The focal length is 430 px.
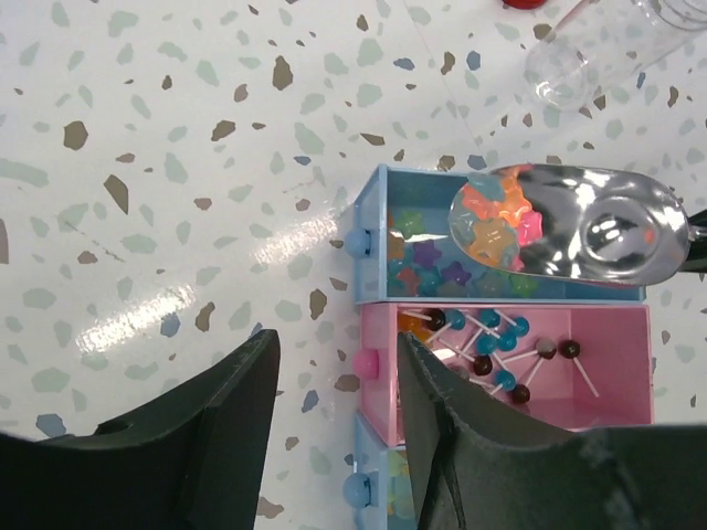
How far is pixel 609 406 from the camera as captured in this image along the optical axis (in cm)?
28.6

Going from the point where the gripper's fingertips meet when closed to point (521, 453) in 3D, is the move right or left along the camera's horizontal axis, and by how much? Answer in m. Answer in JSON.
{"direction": "right", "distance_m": 0.024}

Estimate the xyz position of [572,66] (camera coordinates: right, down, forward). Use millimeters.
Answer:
(154, -147, 310)

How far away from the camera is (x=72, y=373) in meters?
0.26

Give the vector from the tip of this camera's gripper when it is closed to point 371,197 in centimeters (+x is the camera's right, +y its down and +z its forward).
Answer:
(1.5, -6.6, 10.5)

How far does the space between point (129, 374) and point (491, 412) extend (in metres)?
0.26

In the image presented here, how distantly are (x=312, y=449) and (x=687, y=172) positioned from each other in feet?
1.25

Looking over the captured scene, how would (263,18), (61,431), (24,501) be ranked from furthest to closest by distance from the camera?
(263,18) → (61,431) → (24,501)

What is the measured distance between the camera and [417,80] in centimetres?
32.2

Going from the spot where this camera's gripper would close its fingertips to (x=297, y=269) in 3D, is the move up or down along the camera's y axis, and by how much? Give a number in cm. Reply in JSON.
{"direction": "up", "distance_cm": 2.3}

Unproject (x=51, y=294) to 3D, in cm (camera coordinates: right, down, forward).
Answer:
(-19.0, 1.6, 26.2)

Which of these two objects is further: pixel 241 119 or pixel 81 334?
pixel 241 119

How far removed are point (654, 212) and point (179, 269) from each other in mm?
271

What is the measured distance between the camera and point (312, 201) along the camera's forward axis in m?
0.30

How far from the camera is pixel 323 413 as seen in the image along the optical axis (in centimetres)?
28.9

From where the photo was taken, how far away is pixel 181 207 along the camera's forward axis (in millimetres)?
282

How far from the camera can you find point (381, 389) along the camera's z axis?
238 mm

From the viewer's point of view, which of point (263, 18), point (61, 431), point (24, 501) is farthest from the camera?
point (263, 18)

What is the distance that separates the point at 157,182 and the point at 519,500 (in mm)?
289

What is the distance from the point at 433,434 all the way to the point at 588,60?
0.31 metres

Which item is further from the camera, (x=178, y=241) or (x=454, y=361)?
(x=454, y=361)

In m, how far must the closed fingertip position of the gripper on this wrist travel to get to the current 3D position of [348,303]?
0.15

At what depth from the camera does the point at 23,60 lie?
27.0 centimetres

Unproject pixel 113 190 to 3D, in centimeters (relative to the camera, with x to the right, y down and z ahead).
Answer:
(-15.9, -5.0, 27.4)

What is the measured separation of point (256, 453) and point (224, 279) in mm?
187

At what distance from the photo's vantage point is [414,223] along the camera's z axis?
1.004ft

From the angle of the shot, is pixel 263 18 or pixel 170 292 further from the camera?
pixel 263 18
